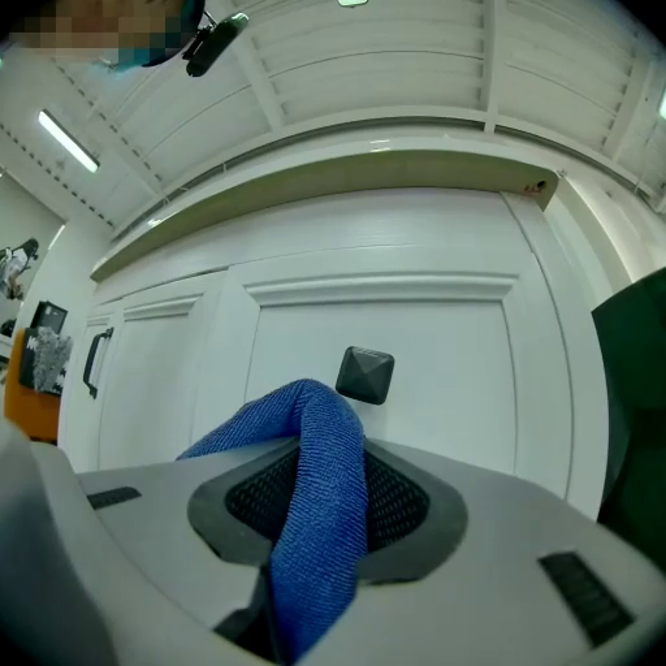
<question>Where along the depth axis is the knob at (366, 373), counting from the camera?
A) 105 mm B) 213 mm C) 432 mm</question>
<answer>A</answer>
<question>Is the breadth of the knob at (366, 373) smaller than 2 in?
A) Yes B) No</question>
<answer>A</answer>
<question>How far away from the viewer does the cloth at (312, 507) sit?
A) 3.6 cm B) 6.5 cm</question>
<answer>B</answer>
